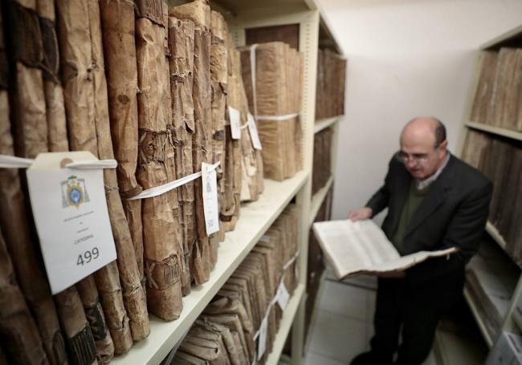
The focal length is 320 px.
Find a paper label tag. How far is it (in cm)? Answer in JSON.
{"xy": [70, 217], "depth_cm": 31.9}
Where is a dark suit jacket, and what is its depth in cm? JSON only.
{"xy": [437, 215], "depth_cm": 93.5}
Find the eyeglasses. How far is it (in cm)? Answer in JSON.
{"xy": [414, 156], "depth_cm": 93.4}
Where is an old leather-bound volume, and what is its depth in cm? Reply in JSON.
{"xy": [183, 129], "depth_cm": 40.6}
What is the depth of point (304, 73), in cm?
81.1
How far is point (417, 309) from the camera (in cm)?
98.8
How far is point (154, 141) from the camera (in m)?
0.376
